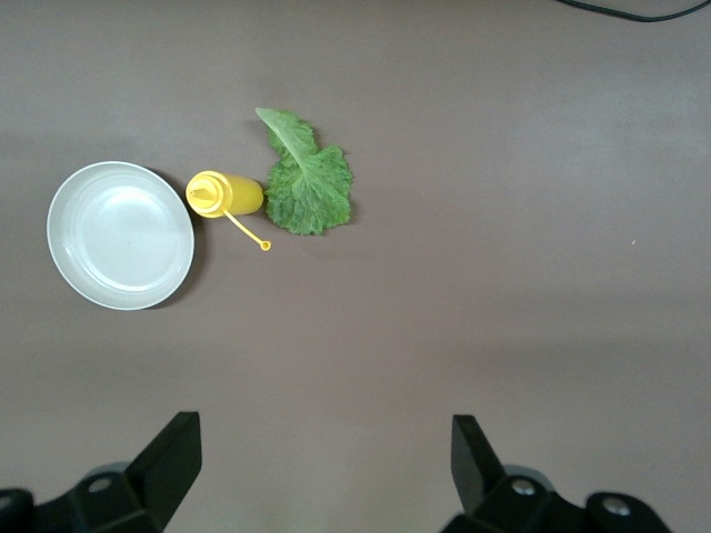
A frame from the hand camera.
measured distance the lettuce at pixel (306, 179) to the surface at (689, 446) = 26 in
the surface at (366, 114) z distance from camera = 22 in
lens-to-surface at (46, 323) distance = 24 in
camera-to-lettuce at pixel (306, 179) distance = 22 in
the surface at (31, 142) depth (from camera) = 23 in
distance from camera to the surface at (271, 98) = 22 in
